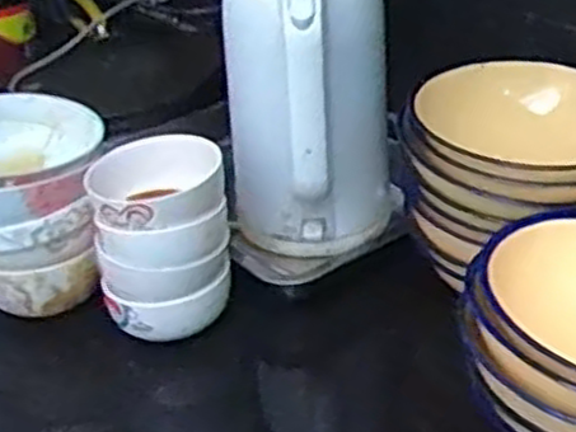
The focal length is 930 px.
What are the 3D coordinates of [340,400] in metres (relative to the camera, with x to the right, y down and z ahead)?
(0.053, 0.184, 0.939)

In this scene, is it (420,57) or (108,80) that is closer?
(420,57)

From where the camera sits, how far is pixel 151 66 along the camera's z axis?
1278 millimetres

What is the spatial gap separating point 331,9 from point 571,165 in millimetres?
230

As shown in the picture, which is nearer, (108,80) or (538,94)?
(538,94)

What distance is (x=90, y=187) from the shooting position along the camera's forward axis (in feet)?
2.49

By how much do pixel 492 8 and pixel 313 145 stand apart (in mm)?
207

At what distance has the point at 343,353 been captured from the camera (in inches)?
35.30

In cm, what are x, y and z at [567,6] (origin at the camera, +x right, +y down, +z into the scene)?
(24.1, -18.0, 76.8)

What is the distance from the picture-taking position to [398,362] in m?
0.91

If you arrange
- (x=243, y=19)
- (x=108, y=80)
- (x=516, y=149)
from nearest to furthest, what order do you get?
(x=516, y=149) → (x=243, y=19) → (x=108, y=80)

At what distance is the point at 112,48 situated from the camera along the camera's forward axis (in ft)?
4.09

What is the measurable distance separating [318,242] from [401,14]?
0.23 meters

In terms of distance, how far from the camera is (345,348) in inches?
35.15

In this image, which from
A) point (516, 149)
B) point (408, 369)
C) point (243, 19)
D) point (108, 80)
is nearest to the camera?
point (516, 149)

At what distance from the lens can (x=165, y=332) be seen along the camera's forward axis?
30.96 inches

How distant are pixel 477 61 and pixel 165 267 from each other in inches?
12.63

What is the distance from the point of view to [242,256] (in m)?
0.88

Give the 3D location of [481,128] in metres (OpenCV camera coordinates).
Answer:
(0.152, -0.068, 0.717)

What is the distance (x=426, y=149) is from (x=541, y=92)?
118mm

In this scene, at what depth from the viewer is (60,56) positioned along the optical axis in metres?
1.17

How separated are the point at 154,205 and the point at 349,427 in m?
0.37

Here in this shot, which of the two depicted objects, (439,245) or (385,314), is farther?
(385,314)
